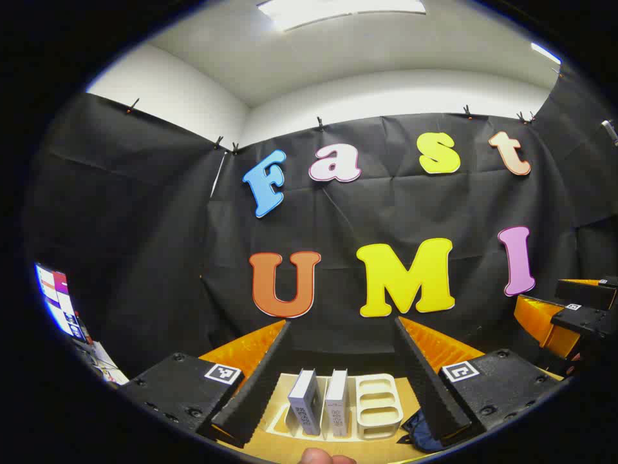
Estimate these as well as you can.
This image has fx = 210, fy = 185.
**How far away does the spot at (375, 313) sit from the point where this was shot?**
That's 61.4 centimetres.

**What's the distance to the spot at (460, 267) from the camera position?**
About 54.9 centimetres.

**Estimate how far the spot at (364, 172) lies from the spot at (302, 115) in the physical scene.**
Estimated: 116.0 centimetres.

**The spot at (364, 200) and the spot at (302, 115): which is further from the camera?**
The farther one is the spot at (302, 115).

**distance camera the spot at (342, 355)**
60.8 centimetres.

